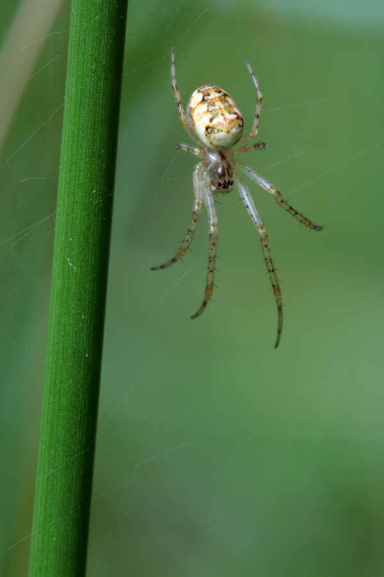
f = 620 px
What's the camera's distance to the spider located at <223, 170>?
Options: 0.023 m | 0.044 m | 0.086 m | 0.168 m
0.044 m
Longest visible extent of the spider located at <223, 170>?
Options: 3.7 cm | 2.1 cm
2.1 cm
